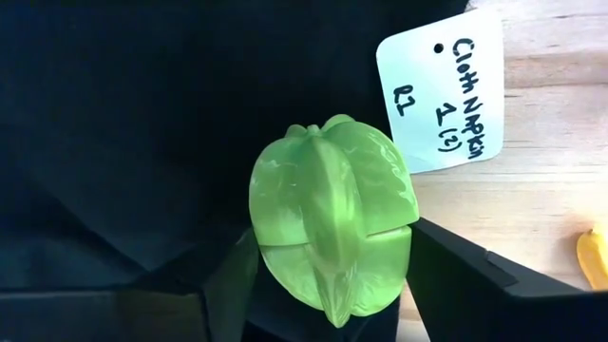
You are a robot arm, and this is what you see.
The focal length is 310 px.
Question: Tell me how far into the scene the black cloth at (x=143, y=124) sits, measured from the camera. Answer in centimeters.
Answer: Around 11 centimeters.

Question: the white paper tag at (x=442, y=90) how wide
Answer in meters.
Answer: Best guess: 0.04 meters.

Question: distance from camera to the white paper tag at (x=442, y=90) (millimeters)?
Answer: Approximately 98 millimeters.

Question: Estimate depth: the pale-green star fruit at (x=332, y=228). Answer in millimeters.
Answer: Roughly 84 millimeters.

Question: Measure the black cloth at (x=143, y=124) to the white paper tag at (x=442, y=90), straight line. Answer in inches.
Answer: Somewhere around 4 inches.

